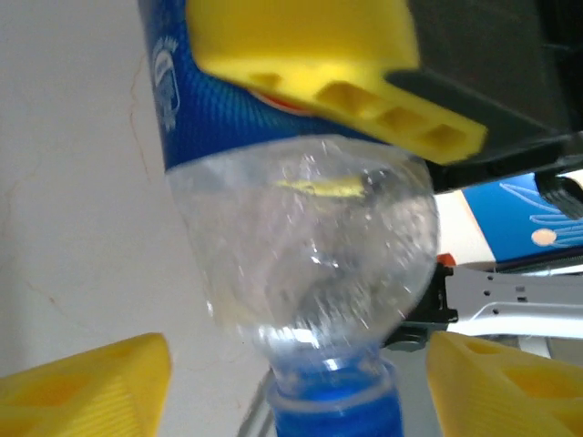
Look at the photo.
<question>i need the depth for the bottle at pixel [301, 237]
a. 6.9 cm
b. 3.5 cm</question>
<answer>a</answer>
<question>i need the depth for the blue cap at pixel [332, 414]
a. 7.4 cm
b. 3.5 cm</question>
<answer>a</answer>
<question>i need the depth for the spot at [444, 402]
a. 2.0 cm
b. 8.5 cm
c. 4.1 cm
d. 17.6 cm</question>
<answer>b</answer>
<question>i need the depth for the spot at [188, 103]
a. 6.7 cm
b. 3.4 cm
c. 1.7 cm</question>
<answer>a</answer>
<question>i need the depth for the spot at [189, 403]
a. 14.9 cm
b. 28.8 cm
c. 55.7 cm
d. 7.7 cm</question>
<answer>b</answer>
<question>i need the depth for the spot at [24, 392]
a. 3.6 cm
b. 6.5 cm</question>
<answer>b</answer>
